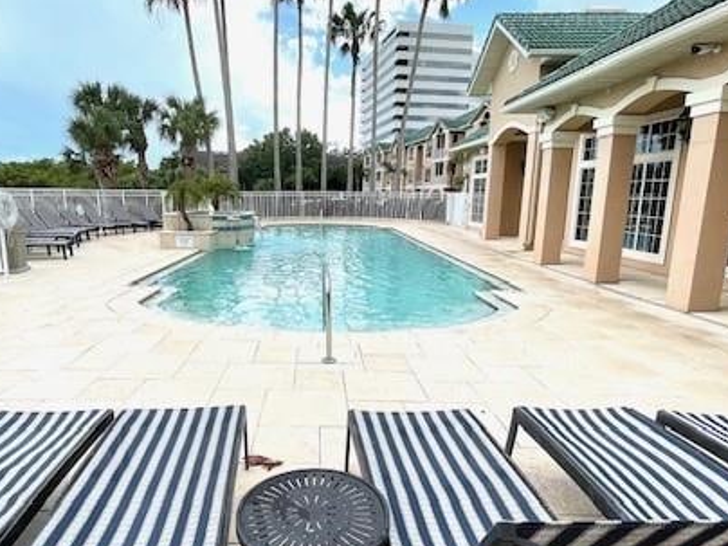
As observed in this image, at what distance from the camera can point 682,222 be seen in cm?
697

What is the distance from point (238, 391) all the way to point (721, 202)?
6590 mm

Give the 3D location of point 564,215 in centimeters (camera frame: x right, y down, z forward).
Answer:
(419, -121, 1056)

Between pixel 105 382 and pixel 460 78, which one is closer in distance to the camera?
pixel 105 382

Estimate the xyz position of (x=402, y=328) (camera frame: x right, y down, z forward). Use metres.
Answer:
(0.48, 0.74, 6.31)

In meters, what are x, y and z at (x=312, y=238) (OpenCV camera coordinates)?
(-1.96, -1.23, 17.14)

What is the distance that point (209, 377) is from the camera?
3873 millimetres

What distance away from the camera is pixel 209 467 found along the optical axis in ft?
6.86

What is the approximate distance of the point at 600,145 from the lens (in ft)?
29.0

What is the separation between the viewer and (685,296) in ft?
22.6

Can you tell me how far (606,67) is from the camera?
24.7 ft

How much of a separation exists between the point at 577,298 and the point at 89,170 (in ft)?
95.2

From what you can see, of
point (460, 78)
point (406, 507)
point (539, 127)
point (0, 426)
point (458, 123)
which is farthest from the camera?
point (460, 78)

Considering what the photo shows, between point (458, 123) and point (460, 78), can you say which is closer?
point (458, 123)

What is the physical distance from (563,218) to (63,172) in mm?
32978

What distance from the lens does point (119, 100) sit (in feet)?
74.7

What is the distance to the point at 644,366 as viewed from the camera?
4686 millimetres

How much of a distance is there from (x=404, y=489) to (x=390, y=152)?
4986 cm

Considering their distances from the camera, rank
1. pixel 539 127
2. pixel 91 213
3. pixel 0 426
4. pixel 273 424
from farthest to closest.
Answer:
pixel 91 213
pixel 539 127
pixel 273 424
pixel 0 426

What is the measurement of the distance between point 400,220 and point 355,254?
1021cm

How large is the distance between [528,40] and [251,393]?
41.0ft

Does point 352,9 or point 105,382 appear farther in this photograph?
point 352,9

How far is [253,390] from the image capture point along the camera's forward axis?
3.68m
